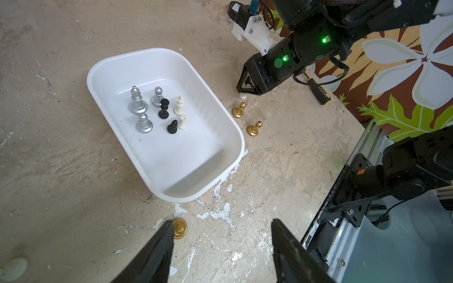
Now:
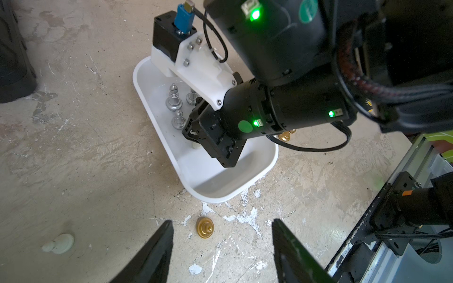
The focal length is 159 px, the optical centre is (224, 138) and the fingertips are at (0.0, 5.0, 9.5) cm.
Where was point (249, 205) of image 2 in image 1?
[221, 200]
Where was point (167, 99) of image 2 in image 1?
[129, 103]
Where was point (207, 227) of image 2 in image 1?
[178, 228]
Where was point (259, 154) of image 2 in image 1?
[228, 150]
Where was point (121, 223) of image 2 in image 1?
[85, 237]
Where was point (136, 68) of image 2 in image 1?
[90, 72]
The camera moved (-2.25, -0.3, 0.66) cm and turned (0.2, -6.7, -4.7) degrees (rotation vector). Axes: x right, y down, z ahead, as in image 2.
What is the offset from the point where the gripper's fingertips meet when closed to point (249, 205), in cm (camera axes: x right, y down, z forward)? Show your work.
Match in image 1: (221, 200)
Lens distortion: small, but non-square pixels can throw off triangulation
Depth by eye ≈ 27.3 cm
Right of the camera ≈ 4.2 cm
Down from the camera ≈ 10.7 cm
Offset = (right, down, depth) − fingertips = (4.2, 10.7, 27.3) − (0.0, 5.0, 9.5) = (4.2, 5.7, 17.8) cm
Is that point where the fingertips would close? no
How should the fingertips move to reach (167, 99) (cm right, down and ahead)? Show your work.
Match in image 1: (129, 103)
Lens distortion: small
With the camera's turn undone = (129, 103) rotated by (-0.2, 6.7, 4.7) degrees = (156, 99)
Disparity in x = 156 − 167 = -11 px
Pixels from centre = 156 − 224 = -68 px
Depth = (focal length × move right − pixels from centre × move ahead) ÷ disparity = (159 × (-2.25) − (-68) × 0.66) ÷ (-11) = (-357.75 − (-44.88)) ÷ (-11) = -312.87 ÷ (-11) = 28.4 cm
Right of the camera ≈ -10.3 cm
Down from the camera ≈ -6.6 cm
Offset = (right, down, depth) − fingertips = (-10.3, -6.6, 28.4) − (0.0, 5.0, 9.5) = (-10.3, -11.6, 18.9) cm
Is that point where the fingertips would close? no
